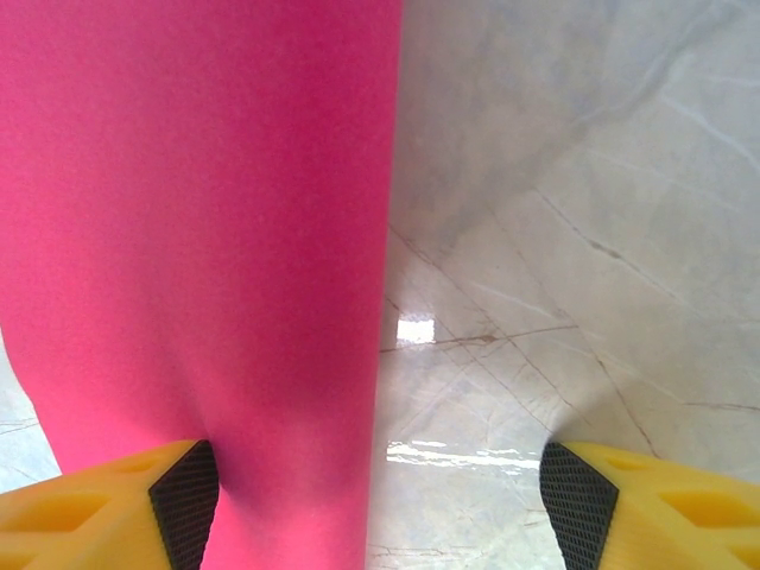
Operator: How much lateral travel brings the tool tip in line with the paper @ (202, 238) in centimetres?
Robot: 3.0 left
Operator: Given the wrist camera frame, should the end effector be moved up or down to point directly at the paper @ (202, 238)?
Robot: up
